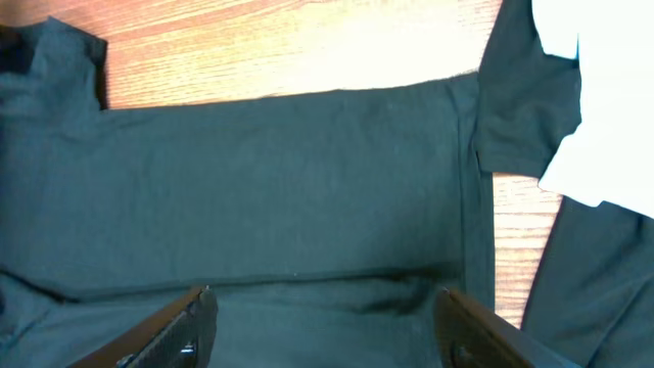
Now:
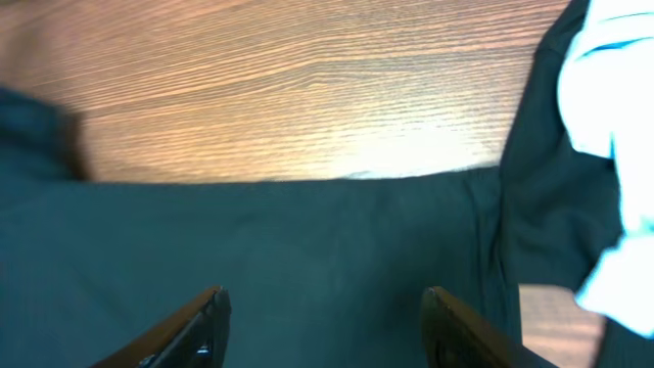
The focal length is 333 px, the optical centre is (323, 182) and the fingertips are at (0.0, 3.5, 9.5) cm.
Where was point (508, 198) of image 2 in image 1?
[484, 99]
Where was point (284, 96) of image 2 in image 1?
[280, 17]
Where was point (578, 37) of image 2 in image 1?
out of view
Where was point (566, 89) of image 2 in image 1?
out of view
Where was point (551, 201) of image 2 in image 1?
[521, 98]
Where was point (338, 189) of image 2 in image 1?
[334, 100]
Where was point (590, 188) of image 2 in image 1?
[555, 84]
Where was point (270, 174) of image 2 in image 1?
[268, 91]
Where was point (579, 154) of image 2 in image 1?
[548, 56]
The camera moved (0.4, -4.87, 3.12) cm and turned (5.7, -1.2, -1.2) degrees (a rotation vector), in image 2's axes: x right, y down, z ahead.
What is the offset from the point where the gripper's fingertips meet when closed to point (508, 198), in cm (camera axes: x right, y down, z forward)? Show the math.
Match in image 1: (484, 99)
Lens distortion: small
Corrected for the turn = (484, 99) rotated by (-5.7, 1.2, 1.2) degrees = (491, 136)
Disparity in y = 136 − 198 = -62 px
Pixels from centre = 136 − 182 = -46 px
Depth = (focal length × move down − pixels from centre × move ahead) ÷ disparity = (333 × (-4.87) − (-46) × 3.12) ÷ (-62) = (-1621.71 − (-143.52)) ÷ (-62) = -1478.19 ÷ (-62) = 23.8 cm
Right of the camera = (x − centre x) × depth ÷ focal length = (508 − 323) × 23.8 ÷ 333 = 13.2 cm
Down from the camera = (y − centre y) × depth ÷ focal length = (198 − 182) × 23.8 ÷ 333 = 1.1 cm
Offset = (right, down, depth) − fingertips = (13.2, 1.1, 23.8) − (0.0, 3.5, 9.5) = (13.2, -2.4, 14.3) cm
Between the fingers? no
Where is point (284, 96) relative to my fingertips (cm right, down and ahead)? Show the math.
Match in image 1: (280, 17)
Lens distortion: small
Corrected for the turn = (280, 17) rotated by (-5.7, 1.2, 1.2) degrees = (292, 56)
Disparity in y = 56 − 96 = -40 px
Pixels from centre = 56 − 182 = -126 px
Depth = (focal length × move down − pixels from centre × move ahead) ÷ disparity = (333 × (-4.87) − (-126) × 3.12) ÷ (-40) = (-1621.71 − (-393.12)) ÷ (-40) = -1228.59 ÷ (-40) = 30.7 cm
Right of the camera = (x − centre x) × depth ÷ focal length = (284 − 323) × 30.7 ÷ 333 = -3.6 cm
Down from the camera = (y − centre y) × depth ÷ focal length = (96 − 182) × 30.7 ÷ 333 = -7.9 cm
Offset = (right, down, depth) − fingertips = (-3.6, -7.9, 30.7) − (0.0, 3.5, 9.5) = (-3.6, -11.4, 21.2) cm
Between the fingers? no
